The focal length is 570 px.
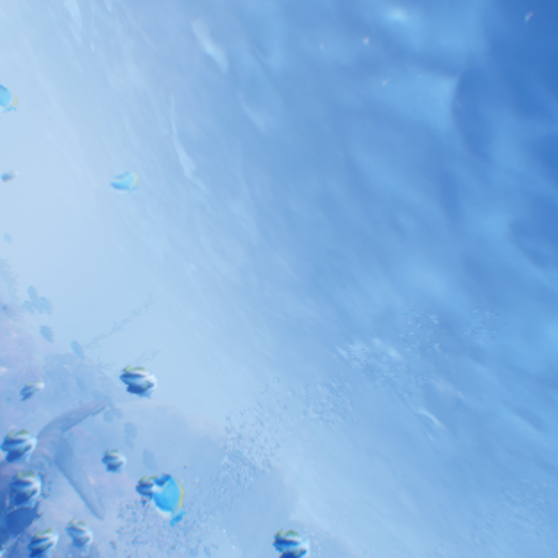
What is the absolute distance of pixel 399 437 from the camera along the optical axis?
2430 centimetres

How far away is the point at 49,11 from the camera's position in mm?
33008

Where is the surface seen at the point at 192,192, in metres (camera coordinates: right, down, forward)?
(-4.54, -4.30, 29.42)

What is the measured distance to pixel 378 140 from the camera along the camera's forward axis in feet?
49.4

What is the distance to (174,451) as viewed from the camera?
2804cm

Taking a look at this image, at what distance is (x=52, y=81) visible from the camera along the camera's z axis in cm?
4205

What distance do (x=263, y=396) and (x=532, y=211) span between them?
31269 millimetres

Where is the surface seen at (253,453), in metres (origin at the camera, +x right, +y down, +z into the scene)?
(-1.41, 9.05, 28.72)

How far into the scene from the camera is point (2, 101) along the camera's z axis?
7.64 meters

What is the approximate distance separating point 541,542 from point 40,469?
54.7 feet

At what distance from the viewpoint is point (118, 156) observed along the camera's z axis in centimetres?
3796

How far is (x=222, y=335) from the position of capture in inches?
1633

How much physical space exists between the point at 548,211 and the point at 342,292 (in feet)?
33.0

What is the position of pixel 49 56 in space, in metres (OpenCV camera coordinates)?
(-15.61, -14.82, 38.79)

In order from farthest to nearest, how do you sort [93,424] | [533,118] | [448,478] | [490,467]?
[93,424] → [448,478] → [490,467] → [533,118]

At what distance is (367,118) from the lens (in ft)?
49.1

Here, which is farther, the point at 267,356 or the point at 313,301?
the point at 267,356

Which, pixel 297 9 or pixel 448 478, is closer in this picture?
pixel 297 9

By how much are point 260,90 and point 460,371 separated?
10613mm

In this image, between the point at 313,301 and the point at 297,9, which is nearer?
the point at 297,9

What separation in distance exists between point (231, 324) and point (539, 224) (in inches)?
1063

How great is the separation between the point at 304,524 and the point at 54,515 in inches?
744

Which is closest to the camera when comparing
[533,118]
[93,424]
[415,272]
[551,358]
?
[533,118]
